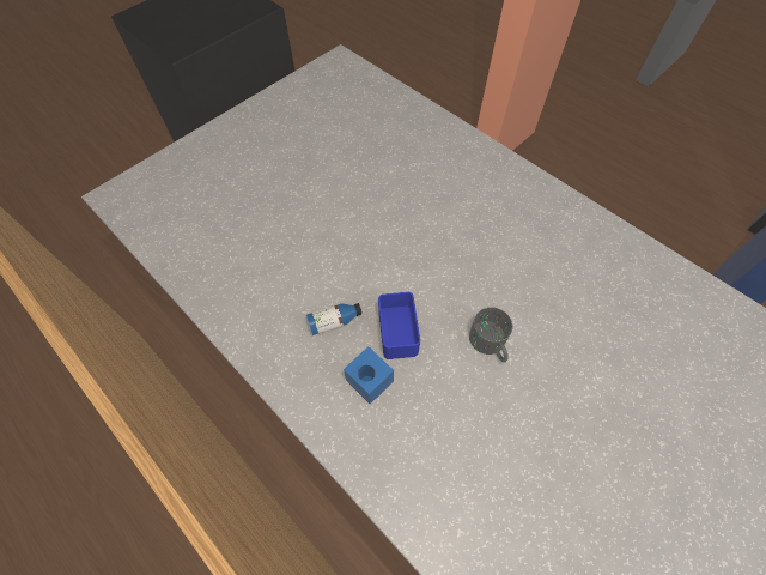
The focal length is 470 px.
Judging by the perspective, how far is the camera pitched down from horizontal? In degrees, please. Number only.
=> 60
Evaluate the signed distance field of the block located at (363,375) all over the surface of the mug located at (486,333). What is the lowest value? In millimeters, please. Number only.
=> 212
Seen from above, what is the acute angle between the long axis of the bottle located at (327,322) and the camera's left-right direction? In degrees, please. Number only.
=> 20
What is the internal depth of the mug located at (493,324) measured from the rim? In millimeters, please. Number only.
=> 69
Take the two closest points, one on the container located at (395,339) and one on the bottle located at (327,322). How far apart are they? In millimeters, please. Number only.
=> 42
